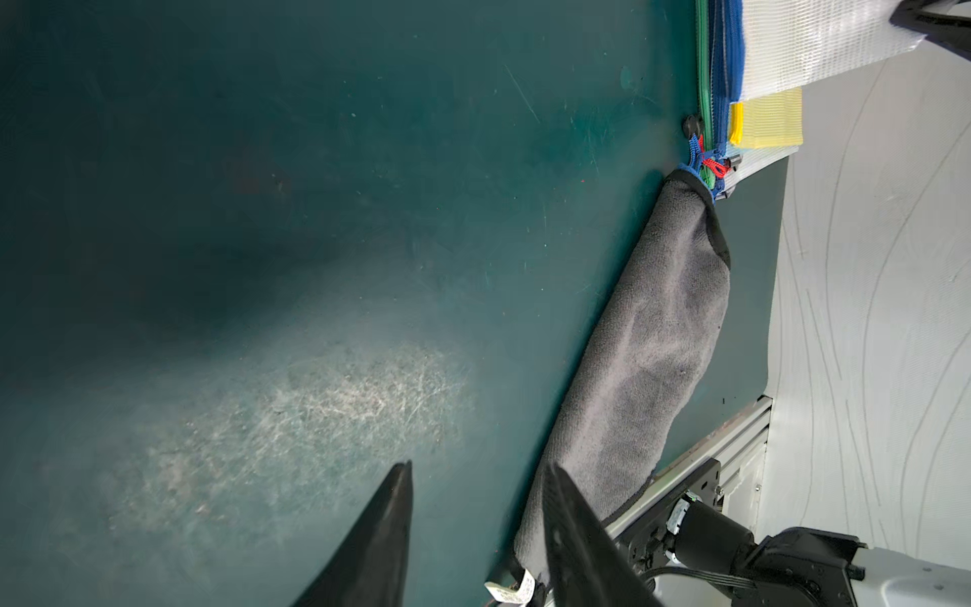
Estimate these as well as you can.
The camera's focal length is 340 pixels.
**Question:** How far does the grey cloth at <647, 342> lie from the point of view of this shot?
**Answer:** 28.3 centimetres

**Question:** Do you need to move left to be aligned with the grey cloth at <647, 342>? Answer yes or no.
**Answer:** No

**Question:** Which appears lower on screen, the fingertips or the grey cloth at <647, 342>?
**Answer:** The fingertips

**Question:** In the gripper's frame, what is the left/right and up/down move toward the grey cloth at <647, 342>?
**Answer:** Right: 13.7 centimetres, then down: 7.1 centimetres

